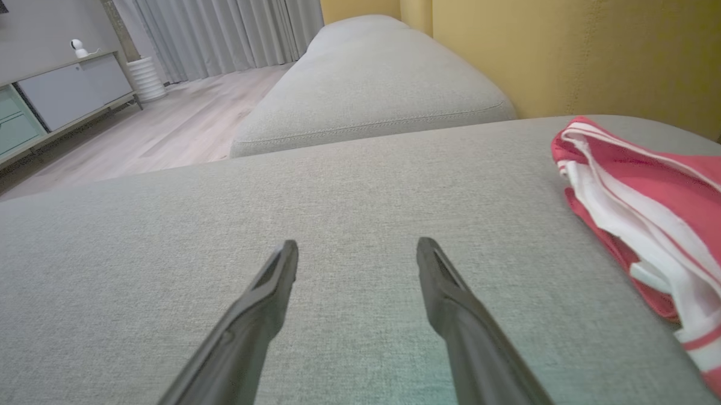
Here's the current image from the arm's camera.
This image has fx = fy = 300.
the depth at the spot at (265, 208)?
Estimated at 250 millimeters.

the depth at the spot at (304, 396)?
Estimated at 128 millimeters.

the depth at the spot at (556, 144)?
Estimated at 215 millimeters.

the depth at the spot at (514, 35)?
Estimated at 597 millimeters.

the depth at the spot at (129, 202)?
Estimated at 307 millimeters.

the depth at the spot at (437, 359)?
Estimated at 134 millimeters.

